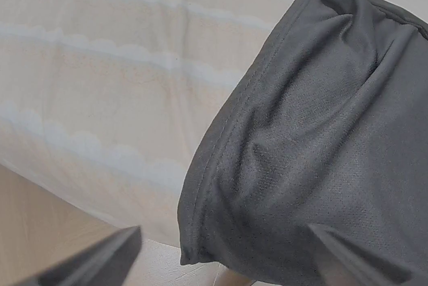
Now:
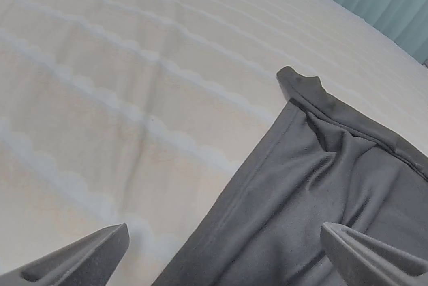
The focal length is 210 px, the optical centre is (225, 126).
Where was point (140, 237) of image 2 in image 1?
[203, 75]
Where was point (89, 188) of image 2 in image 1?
[148, 51]
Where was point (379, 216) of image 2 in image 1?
[407, 67]
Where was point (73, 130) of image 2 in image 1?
[122, 21]
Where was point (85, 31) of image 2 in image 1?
out of view
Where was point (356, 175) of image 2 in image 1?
[377, 35]
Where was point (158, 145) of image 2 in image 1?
[200, 17]
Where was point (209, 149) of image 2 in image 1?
[244, 16]
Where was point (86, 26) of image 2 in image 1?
out of view
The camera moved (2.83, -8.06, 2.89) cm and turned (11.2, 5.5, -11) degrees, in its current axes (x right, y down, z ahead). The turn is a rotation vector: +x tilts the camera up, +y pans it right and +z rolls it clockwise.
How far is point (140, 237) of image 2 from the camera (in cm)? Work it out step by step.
Match in image 1: (203, 75)
Lens distortion: too large to triangulate
Depth by eye ≈ 11.8 cm
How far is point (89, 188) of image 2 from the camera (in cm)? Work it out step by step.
Match in image 1: (148, 51)
Lens distortion: too large to triangulate
Depth by eye ≈ 12.4 cm
